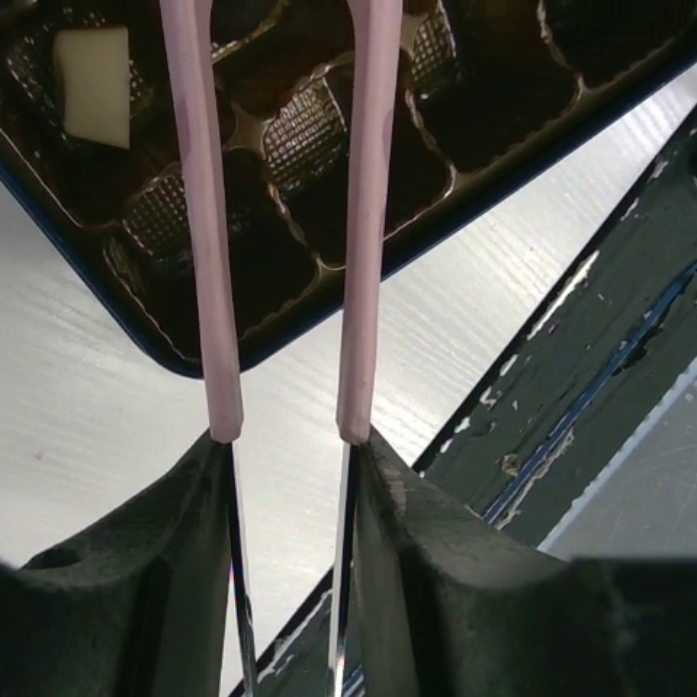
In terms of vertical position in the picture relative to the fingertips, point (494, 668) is further down.
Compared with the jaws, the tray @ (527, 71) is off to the right.
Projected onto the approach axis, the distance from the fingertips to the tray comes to 3.4 inches.
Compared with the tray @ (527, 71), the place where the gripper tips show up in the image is lower.
